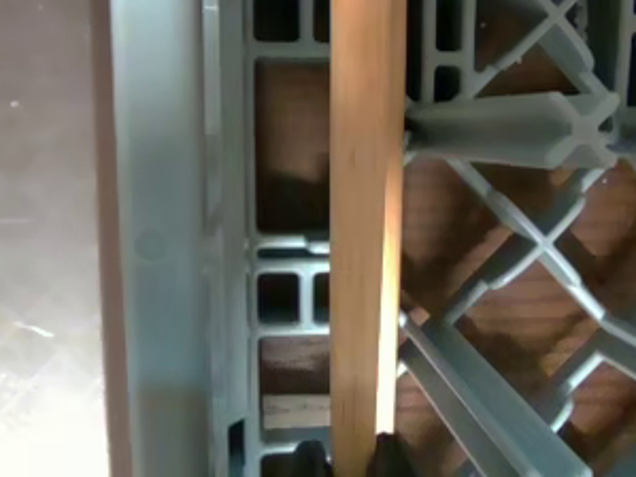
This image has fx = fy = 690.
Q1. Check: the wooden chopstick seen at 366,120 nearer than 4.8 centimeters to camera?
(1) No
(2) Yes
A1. (1) No

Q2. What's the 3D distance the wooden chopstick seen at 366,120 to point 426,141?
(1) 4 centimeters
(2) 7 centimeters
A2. (2) 7 centimeters

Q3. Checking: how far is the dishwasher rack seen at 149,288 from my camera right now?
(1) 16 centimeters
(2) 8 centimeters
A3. (2) 8 centimeters

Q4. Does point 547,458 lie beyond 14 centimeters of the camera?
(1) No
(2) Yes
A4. (1) No

